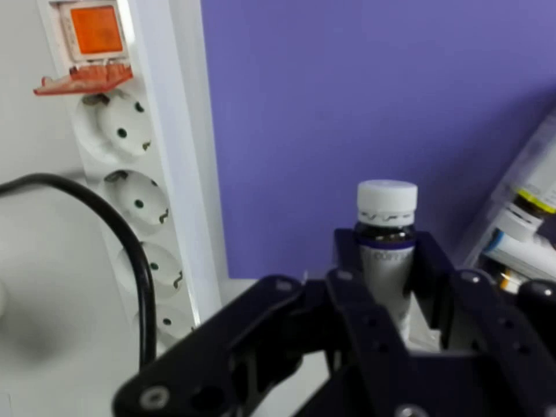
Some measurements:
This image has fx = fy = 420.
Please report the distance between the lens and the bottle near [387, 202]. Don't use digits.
fifteen centimetres
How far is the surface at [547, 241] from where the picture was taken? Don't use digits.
twenty-two centimetres
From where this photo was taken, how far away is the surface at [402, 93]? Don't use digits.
twenty-two centimetres
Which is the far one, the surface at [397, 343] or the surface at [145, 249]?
the surface at [145, 249]
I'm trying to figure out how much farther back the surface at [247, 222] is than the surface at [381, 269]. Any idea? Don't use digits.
twelve centimetres
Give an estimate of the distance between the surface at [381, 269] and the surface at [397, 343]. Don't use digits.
seven centimetres
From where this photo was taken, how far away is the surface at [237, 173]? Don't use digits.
twenty-six centimetres
